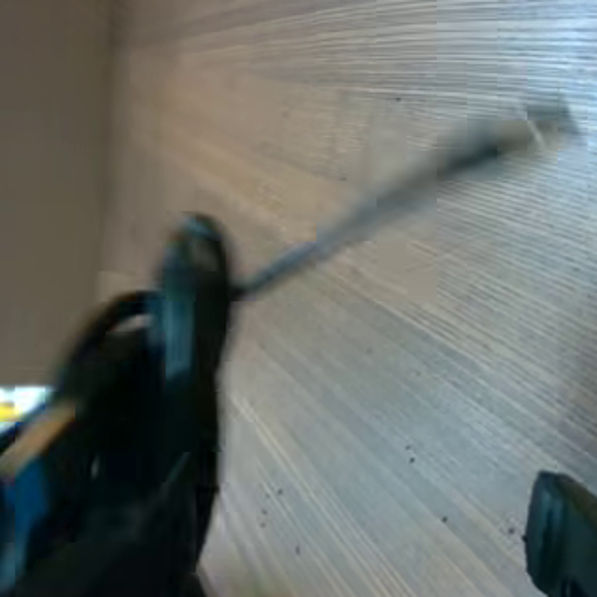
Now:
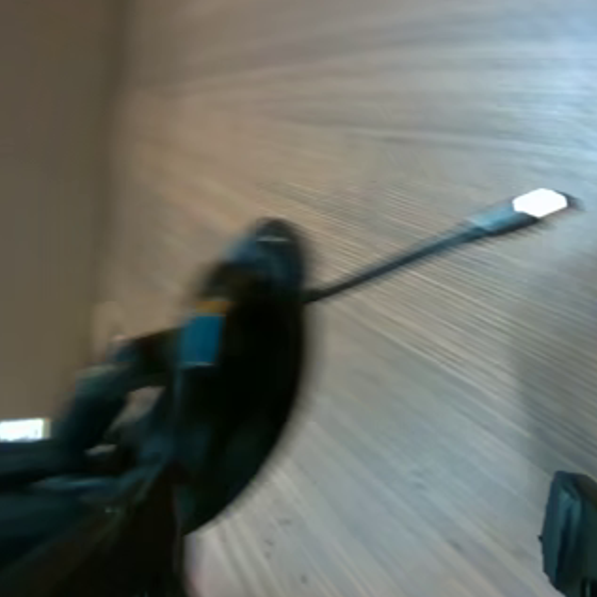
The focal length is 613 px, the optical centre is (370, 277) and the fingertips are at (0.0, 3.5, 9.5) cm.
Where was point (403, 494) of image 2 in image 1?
[395, 466]
